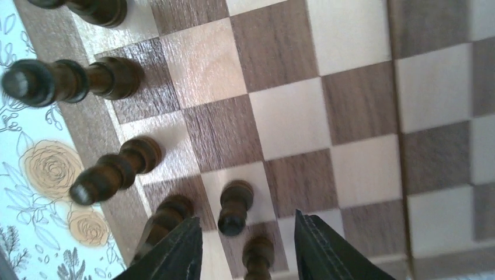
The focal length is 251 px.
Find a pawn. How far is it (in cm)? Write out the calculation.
Position in the image: (233, 207)
Edges: (221, 207), (249, 209)
Apparent size = sqrt((249 - 221)^2 + (209 - 207)^2) = 28 px
True size ≈ 1.2 cm
Distance from the camera = focal length * true size / apparent size = 251 * 1.2 / 28 = 10.8 cm
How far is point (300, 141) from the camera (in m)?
0.11
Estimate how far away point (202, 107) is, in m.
0.11
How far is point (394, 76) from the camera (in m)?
0.10
